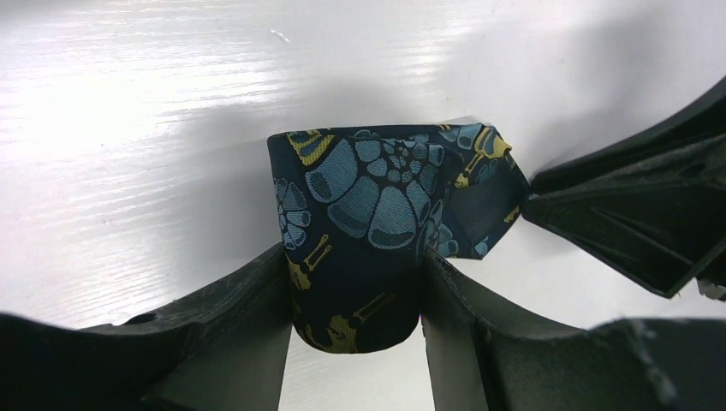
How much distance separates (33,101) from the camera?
0.142 m

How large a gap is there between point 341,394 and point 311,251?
5.74 inches

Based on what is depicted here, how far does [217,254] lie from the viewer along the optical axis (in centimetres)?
17.9

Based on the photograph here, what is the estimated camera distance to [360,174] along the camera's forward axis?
0.107 metres

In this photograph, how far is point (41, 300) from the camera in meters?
0.157

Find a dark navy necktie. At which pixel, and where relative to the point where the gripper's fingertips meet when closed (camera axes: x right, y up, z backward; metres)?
(368, 223), offset (0.005, 0.013, 0.039)

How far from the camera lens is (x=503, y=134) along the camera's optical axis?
8.83 inches

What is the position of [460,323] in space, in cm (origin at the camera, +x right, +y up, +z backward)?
(1.9, -2.3, -7.6)

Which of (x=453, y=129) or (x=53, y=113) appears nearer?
(x=53, y=113)

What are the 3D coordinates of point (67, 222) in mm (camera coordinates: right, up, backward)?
(-126, -5, -154)

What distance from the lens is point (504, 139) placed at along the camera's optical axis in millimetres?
226

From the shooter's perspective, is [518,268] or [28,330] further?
[518,268]

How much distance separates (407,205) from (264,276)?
1.83 inches

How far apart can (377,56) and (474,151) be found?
72 mm

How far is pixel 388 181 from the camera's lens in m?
0.109

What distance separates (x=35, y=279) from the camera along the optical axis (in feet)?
0.507

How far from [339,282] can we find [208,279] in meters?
0.095

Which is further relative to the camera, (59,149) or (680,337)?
(59,149)
